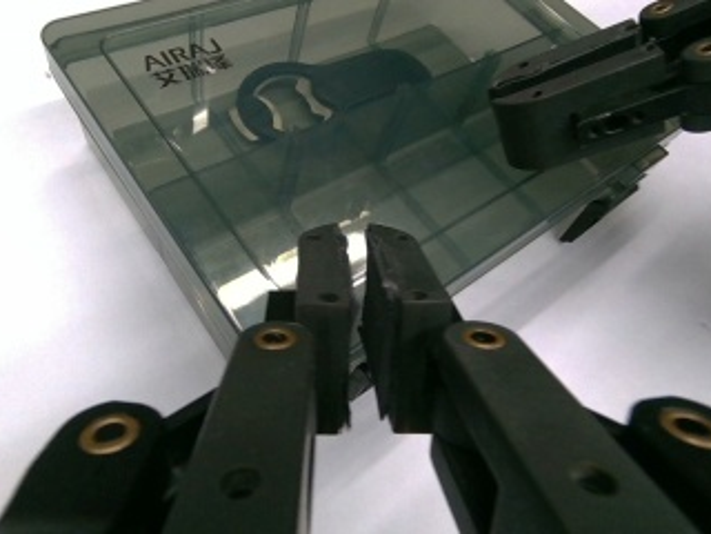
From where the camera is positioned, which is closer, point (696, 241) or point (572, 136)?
point (572, 136)

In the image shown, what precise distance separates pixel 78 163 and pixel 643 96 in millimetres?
181

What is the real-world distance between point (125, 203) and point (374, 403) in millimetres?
112

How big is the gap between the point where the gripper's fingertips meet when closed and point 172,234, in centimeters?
5.1

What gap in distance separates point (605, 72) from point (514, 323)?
3.60 inches

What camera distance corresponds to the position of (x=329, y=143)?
0.17 m

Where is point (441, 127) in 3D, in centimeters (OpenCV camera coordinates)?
(3.7, -6.2, 21.8)

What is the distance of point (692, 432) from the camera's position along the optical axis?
58 mm

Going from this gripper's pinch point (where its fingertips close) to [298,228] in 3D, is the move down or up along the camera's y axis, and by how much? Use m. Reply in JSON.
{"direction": "up", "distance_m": 0.022}

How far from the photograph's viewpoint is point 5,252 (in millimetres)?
149

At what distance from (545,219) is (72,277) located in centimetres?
15.8

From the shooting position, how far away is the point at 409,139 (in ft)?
0.68

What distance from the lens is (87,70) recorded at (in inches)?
6.01

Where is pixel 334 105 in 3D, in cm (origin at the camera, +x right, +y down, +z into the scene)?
(-0.9, -6.9, 20.5)

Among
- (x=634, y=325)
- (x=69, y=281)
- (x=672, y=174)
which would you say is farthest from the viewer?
(x=672, y=174)

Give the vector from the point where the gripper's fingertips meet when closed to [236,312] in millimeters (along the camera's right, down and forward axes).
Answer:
(-41, 8, 43)

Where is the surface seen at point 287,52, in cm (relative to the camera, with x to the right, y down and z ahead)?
(-3.0, -9.4, 20.9)

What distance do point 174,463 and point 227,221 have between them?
12.0cm

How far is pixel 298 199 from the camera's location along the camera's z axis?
18.5 cm

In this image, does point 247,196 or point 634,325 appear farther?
point 634,325

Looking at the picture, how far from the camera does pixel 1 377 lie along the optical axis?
131 mm

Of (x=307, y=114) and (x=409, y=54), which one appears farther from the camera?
(x=409, y=54)

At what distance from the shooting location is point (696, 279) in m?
0.22

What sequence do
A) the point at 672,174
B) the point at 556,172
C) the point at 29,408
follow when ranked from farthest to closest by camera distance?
the point at 672,174
the point at 556,172
the point at 29,408

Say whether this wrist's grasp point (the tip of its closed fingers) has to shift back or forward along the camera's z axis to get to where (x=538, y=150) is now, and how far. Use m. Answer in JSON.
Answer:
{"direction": "forward", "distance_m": 0.024}

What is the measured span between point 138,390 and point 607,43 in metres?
0.16

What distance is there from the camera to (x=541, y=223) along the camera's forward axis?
0.17 meters
